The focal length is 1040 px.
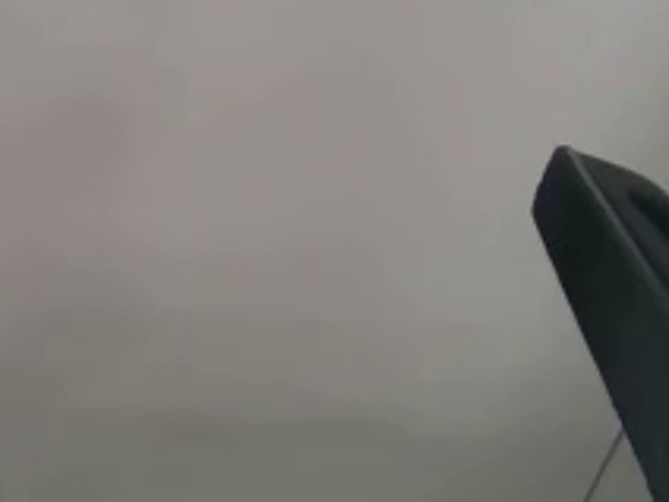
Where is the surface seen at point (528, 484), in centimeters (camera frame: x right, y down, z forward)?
(14.6, 18.4, 87.3)

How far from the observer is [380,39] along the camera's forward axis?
0.586 meters

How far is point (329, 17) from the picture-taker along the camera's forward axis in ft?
1.882

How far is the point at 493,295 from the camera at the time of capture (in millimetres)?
733

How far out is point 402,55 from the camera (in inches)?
23.43

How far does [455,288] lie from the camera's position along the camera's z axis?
72.9 cm

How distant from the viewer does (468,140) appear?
2.100 feet

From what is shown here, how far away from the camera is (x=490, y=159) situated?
65.1 centimetres

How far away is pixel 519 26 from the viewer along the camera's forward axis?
58.9cm

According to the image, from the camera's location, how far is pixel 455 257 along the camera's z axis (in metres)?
0.708
